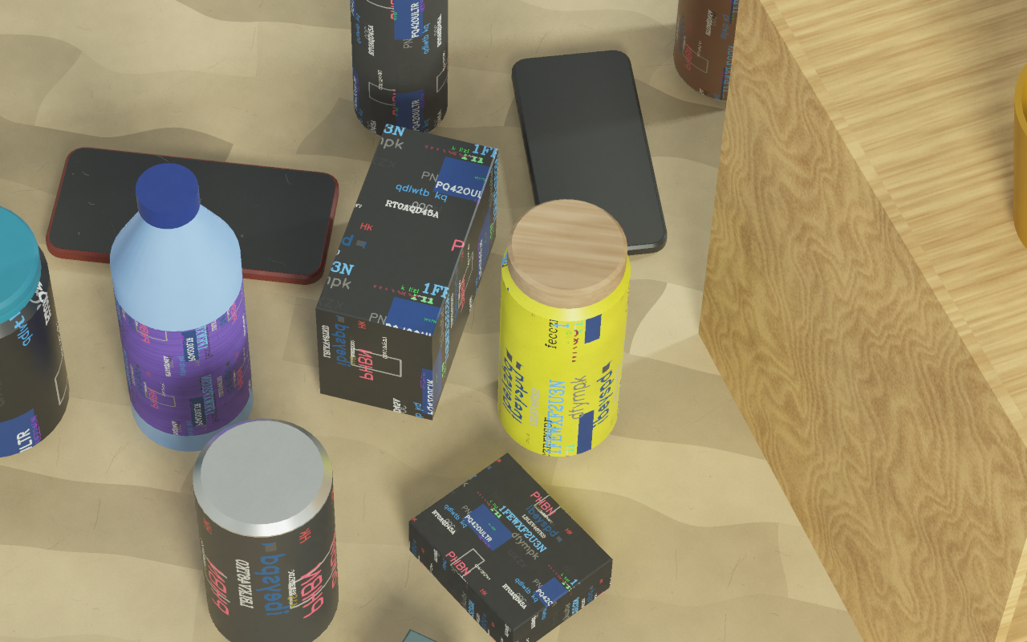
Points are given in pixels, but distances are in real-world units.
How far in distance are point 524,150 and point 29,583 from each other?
0.379m

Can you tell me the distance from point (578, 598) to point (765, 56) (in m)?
0.299

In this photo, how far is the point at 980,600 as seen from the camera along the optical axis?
135.2 centimetres

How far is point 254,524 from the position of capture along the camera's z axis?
1.416 m

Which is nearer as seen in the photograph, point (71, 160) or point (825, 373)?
point (825, 373)

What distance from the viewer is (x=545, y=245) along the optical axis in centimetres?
148.0

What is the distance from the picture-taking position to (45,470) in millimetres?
1574

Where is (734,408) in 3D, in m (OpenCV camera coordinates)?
(0.117, 0.046, 1.606)

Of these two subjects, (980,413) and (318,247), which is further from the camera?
(318,247)

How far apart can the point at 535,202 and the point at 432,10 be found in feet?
0.416

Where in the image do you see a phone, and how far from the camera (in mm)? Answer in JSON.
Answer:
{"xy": [243, 195], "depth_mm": 1670}

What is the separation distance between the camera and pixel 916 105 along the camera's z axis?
1.353 m

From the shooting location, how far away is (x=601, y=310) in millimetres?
1482

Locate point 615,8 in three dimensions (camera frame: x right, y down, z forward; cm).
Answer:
(5.9, -18.2, 176.5)

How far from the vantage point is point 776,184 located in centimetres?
144.1

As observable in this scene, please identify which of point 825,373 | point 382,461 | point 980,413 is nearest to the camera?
point 980,413

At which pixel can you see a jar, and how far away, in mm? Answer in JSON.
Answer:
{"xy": [562, 327], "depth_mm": 1483}

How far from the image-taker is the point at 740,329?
5.119 ft

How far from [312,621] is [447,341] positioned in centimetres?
17.5
